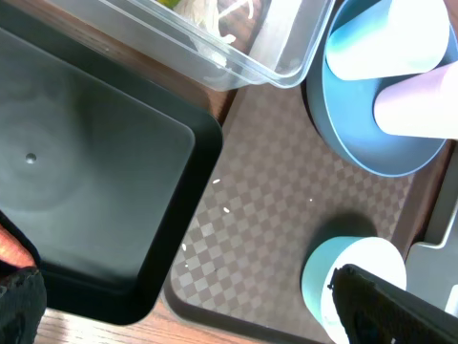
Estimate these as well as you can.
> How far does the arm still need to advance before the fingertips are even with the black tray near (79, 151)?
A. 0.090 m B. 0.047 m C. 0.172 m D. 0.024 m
C. 0.172 m
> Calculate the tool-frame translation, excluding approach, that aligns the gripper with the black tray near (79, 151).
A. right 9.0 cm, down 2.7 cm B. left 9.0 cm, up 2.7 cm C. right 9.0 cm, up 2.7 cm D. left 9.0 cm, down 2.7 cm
D. left 9.0 cm, down 2.7 cm
